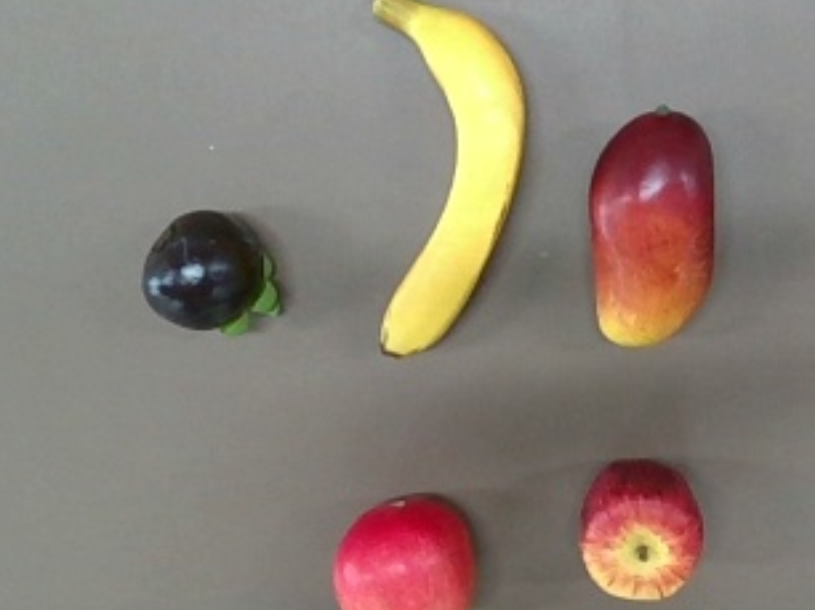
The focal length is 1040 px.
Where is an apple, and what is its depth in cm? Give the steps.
Pixel: (640, 520)
Opposite edges: (641, 459), (641, 600)
Apparent size = 600 - 459 = 141 px
True size ≈ 7.5 cm
Depth = focal length * true size / apparent size = 1040 * 7.5 / 141 = 55.3 cm
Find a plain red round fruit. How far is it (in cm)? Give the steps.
Pixel: (403, 574)
Opposite edges: (334, 574), (475, 574)
Apparent size = 475 - 334 = 141 px
True size ≈ 7.6 cm
Depth = focal length * true size / apparent size = 1040 * 7.6 / 141 = 56.1 cm
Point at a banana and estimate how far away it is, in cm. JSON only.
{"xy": [475, 73], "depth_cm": 52.1}
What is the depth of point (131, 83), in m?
0.56
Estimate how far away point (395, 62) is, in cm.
54.6
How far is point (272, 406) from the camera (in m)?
0.60
